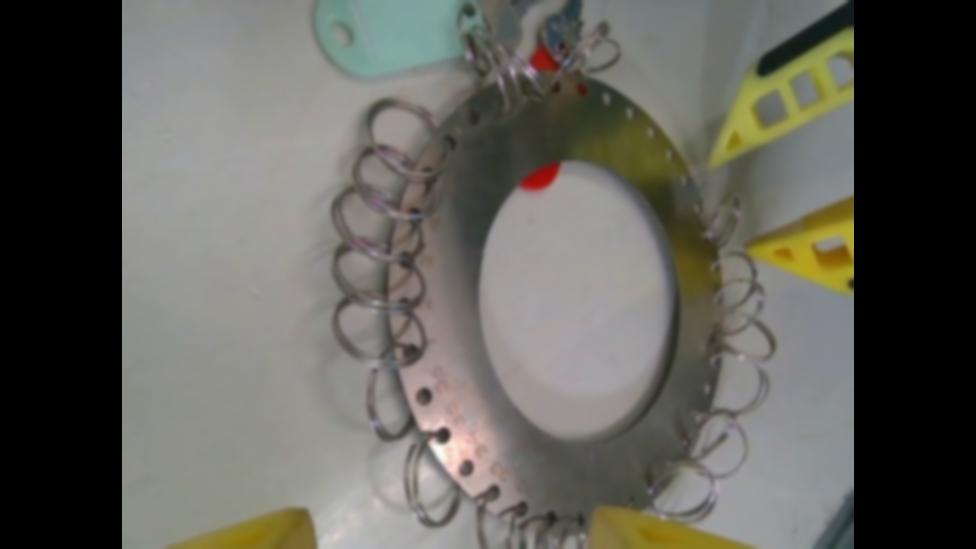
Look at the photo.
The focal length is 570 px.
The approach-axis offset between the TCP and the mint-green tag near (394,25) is 94 millimetres.
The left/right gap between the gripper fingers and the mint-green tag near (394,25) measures 15 millimetres left.
